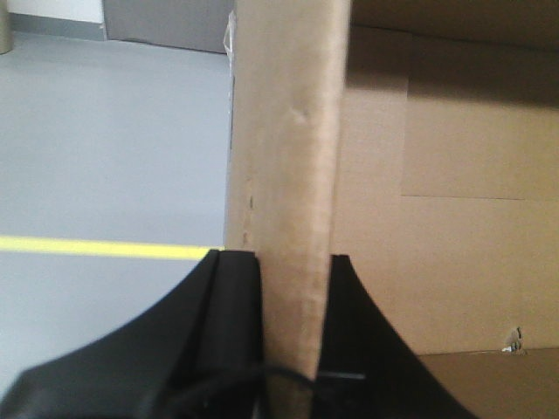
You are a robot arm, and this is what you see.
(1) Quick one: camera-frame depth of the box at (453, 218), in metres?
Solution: approximately 0.359m
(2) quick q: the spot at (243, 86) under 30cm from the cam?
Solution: yes
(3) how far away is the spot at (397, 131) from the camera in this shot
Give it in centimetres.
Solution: approximately 34.4cm
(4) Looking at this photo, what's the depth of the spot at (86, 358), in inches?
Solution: approximately 2.5in
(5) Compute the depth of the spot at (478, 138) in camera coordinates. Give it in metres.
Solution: approximately 0.361m
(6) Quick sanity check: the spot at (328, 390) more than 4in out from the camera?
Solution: no
